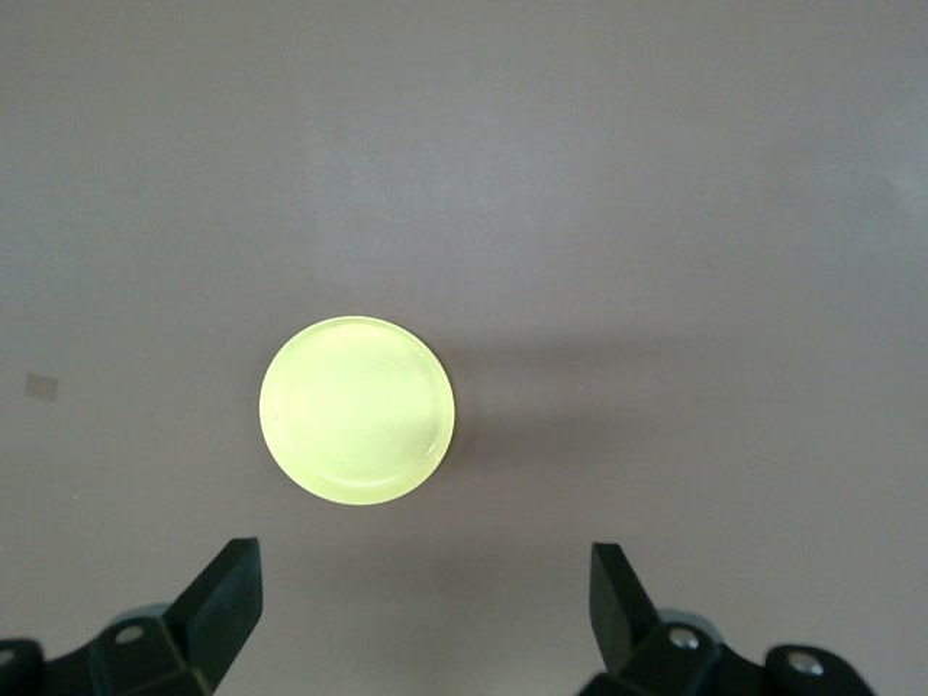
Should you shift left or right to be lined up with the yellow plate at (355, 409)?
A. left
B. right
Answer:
A
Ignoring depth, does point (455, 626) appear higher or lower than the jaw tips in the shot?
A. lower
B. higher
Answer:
A
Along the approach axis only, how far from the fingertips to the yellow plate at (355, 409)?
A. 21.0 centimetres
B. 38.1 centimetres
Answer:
B
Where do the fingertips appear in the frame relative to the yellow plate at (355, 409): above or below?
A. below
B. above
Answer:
A
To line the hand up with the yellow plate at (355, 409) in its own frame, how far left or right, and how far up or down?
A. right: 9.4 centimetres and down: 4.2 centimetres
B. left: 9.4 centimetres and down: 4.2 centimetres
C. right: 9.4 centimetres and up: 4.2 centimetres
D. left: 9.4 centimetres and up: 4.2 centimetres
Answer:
B
